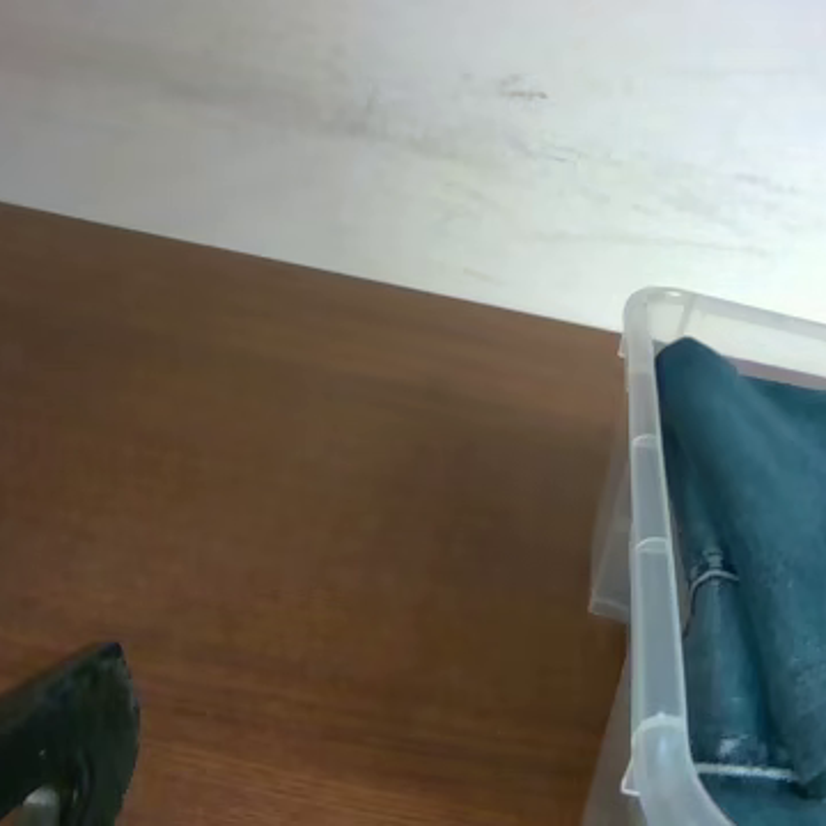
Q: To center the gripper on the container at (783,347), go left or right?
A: right
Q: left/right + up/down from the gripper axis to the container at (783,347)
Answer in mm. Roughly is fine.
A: right 136 mm / down 57 mm
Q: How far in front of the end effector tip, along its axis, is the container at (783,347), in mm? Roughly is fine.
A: around 268 mm
